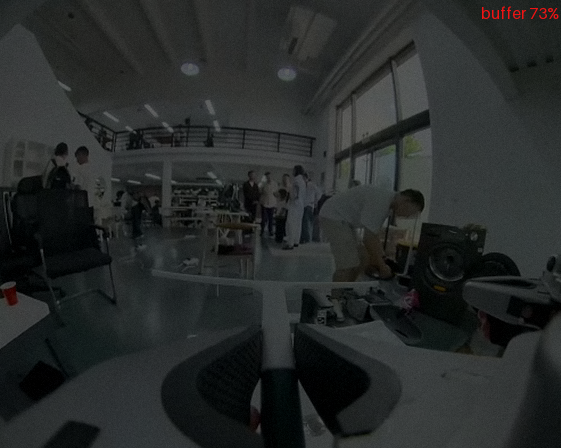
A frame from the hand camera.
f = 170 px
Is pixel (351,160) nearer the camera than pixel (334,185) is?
yep
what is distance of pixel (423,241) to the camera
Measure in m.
Maybe 1.31 m.
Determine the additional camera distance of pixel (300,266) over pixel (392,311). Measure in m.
Looks like 1.26 m.
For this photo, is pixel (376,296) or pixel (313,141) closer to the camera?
Pixel (376,296) is nearer.
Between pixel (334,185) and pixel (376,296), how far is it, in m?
Looks like 4.34 m.
